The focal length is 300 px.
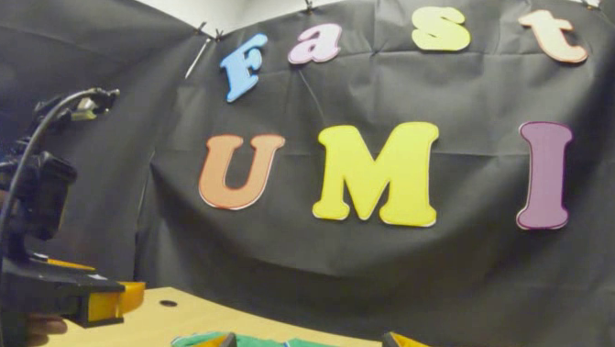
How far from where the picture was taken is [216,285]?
88.0 centimetres

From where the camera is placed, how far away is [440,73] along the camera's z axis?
77.6 cm

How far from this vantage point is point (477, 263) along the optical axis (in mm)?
589

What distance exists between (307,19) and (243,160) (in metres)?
0.79

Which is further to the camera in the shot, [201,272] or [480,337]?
[201,272]

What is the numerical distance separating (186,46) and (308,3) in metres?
0.66

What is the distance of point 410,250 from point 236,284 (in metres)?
0.55

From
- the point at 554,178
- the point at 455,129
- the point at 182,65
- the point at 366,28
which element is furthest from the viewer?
the point at 182,65

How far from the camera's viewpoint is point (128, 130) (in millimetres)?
1002

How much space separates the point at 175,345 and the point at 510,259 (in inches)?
31.05

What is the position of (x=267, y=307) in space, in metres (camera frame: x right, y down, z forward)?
(-0.125, 0.457, 0.798)

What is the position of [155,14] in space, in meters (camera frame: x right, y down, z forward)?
(-0.773, -0.965, 1.150)

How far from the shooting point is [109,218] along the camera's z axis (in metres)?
0.88

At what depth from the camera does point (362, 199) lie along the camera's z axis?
29.96 inches

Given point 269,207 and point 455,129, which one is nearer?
point 455,129

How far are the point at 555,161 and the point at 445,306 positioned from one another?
50.1cm

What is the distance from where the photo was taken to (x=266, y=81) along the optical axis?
3.611ft

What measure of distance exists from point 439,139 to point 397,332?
588 mm

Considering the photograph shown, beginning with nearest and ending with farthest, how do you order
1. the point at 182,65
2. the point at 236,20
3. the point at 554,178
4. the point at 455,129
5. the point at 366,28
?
the point at 554,178 < the point at 455,129 < the point at 366,28 < the point at 182,65 < the point at 236,20

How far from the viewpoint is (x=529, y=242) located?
20.98 inches

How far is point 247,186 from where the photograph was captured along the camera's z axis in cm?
92.9

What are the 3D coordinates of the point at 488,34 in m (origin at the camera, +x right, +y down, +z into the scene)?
(0.589, -0.556, 0.741)

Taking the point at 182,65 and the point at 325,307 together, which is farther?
the point at 182,65
